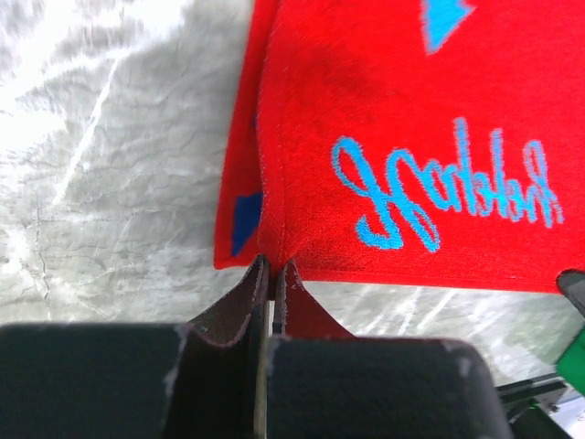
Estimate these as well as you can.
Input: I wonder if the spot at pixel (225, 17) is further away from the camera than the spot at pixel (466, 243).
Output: nope
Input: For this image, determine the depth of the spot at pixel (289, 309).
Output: 8.9 centimeters
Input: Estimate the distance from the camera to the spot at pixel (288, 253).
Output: 14.5 centimeters
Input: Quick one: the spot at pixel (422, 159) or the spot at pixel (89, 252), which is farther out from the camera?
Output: the spot at pixel (422, 159)
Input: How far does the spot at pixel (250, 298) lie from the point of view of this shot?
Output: 9.7 centimeters
